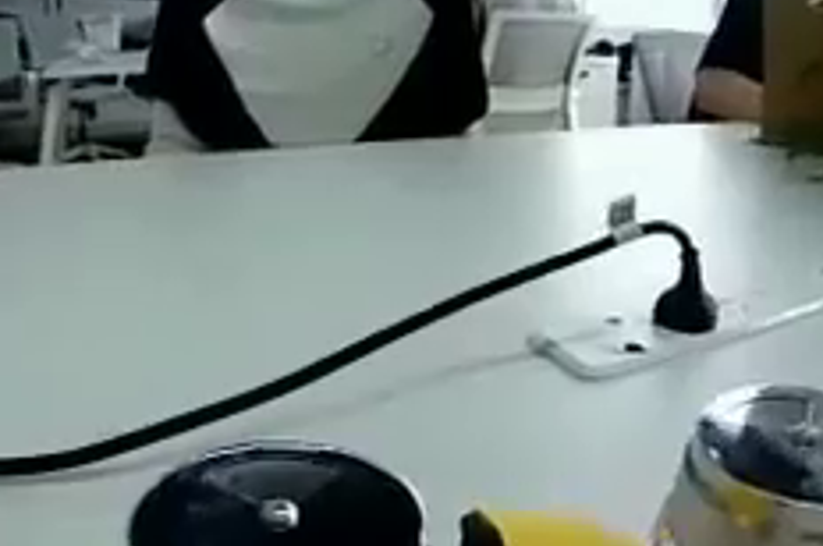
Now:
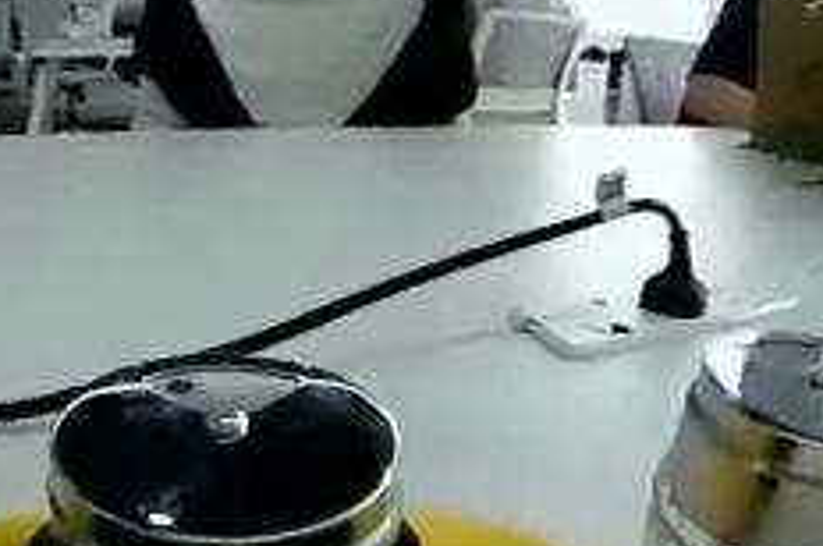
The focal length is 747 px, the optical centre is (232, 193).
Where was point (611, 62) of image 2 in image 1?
[621, 55]
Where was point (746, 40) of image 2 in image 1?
[752, 34]
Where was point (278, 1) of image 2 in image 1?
[287, 20]
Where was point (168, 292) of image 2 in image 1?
[197, 329]
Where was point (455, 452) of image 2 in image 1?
[488, 469]
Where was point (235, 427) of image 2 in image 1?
[286, 517]
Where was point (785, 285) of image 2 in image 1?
[796, 289]
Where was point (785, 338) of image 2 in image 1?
[779, 394]
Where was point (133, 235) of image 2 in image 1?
[158, 270]
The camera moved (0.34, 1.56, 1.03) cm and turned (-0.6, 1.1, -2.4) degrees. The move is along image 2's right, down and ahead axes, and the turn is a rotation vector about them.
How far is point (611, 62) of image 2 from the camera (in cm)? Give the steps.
Match in image 1: (621, 55)
Lens distortion: too large to triangulate
Depth ≈ 305.7 cm
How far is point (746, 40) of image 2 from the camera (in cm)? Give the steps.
Match in image 1: (752, 34)
Lens distortion: too large to triangulate
Depth ≈ 112.1 cm
